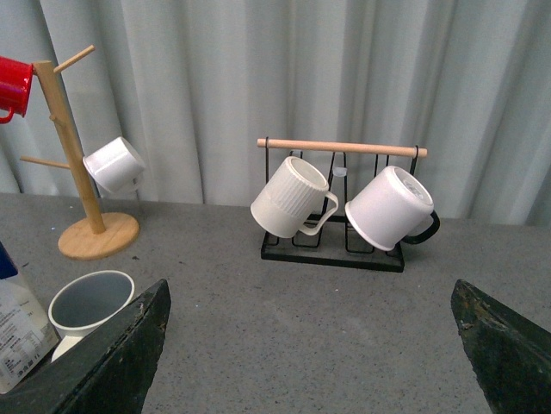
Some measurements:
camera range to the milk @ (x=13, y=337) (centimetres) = 33.3
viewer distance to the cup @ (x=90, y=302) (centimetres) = 38.6
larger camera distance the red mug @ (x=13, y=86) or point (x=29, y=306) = red mug @ (x=13, y=86)
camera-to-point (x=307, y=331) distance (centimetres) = 43.2
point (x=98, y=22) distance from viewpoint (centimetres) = 55.5
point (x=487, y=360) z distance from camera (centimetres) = 8.4
